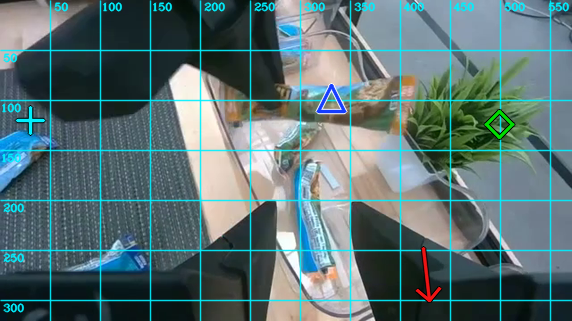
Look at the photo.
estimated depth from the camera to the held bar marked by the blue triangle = 194 mm.
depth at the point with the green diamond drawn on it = 245 mm.
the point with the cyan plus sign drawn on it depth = 346 mm.
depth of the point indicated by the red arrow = 58 mm.
